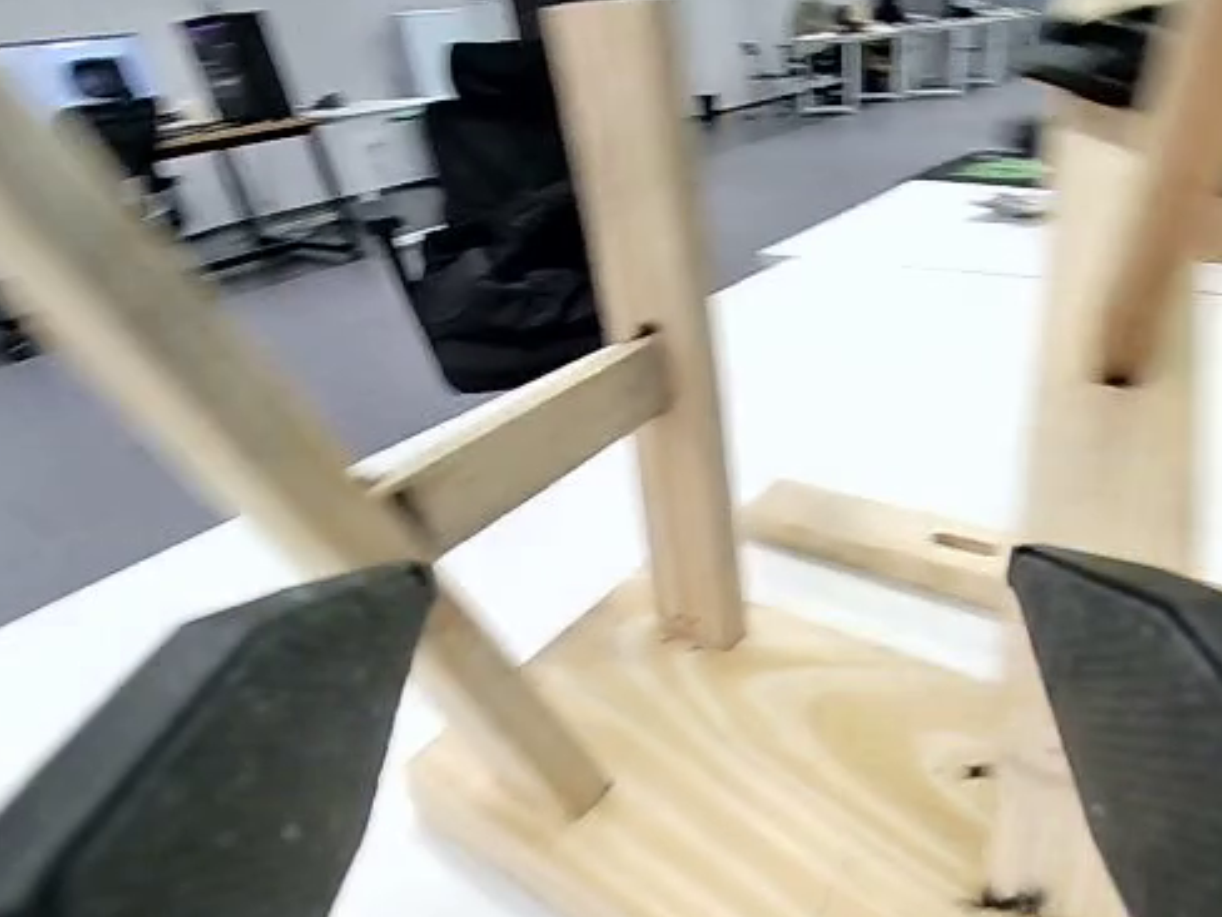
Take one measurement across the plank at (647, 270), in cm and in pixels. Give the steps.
Real size ≈ 20.7 cm
Edges: (605, 1), (706, 645)
Apparent size = √((706 - 605)² + (645 - 1)²) = 652 px
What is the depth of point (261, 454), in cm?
15.2
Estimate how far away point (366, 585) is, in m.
0.087
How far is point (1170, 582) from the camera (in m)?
0.073
